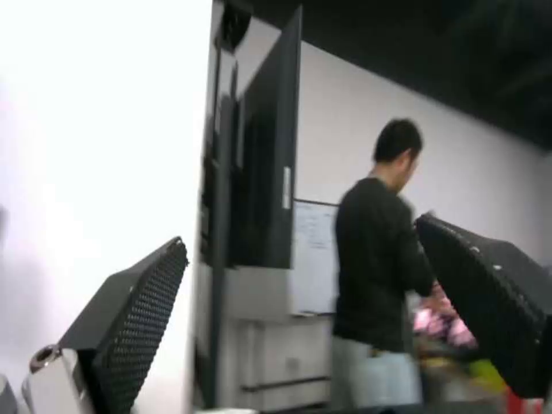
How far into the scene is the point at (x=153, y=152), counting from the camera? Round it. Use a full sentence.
From where the picture was taken, the point at (x=153, y=152) is about 61 centimetres away.

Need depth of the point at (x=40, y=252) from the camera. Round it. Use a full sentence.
The depth of the point at (x=40, y=252) is 54 centimetres.

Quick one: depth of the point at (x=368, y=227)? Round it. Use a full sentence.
Seen from the camera, the point at (x=368, y=227) lies at a depth of 124 centimetres.

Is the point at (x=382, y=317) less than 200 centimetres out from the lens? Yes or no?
yes

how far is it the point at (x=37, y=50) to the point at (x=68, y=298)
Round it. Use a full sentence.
The Euclidean distance from the point at (x=37, y=50) to the point at (x=68, y=298) measures 38 centimetres.

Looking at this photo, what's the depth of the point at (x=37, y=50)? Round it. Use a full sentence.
The z-distance from the camera to the point at (x=37, y=50) is 54 centimetres.

